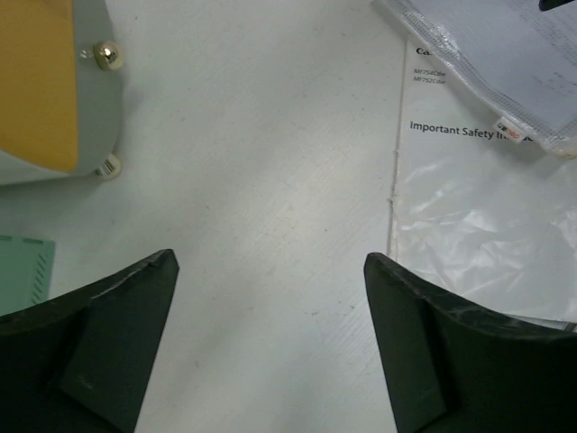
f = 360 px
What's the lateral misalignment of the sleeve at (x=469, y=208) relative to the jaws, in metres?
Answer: 0.174 right
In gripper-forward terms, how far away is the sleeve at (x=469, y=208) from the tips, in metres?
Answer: 0.129
